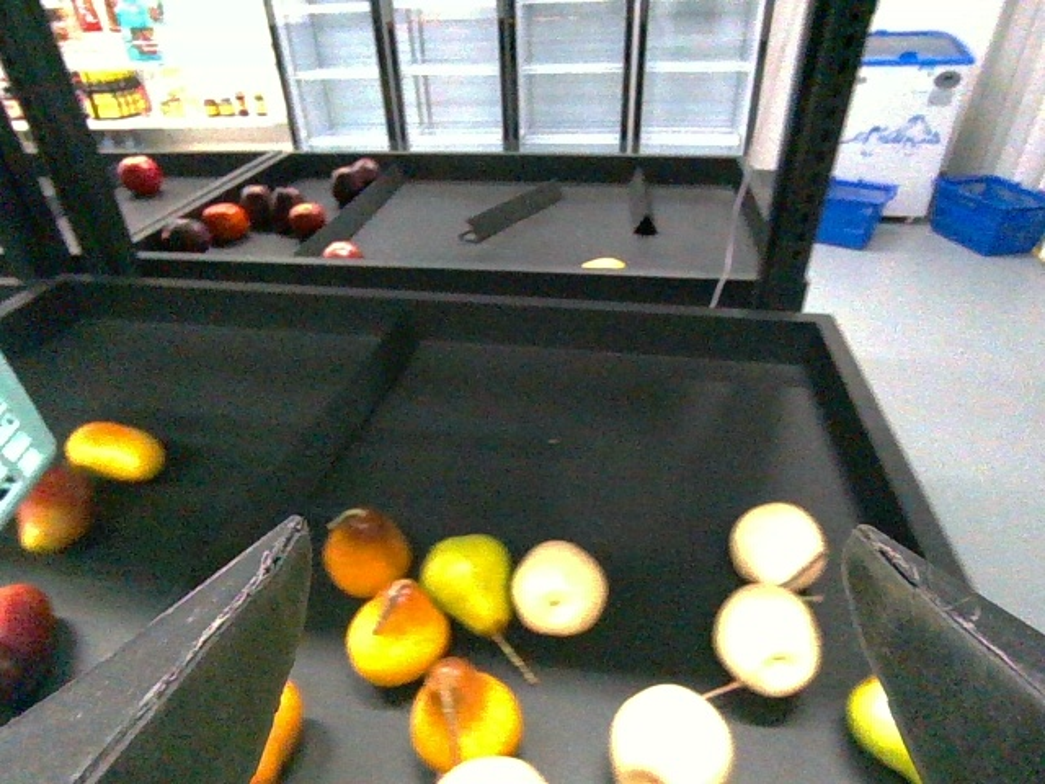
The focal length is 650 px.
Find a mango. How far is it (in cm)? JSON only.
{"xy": [115, 451], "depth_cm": 71.9}
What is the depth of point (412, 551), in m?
0.635
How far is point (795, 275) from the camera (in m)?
0.897
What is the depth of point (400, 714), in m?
0.482
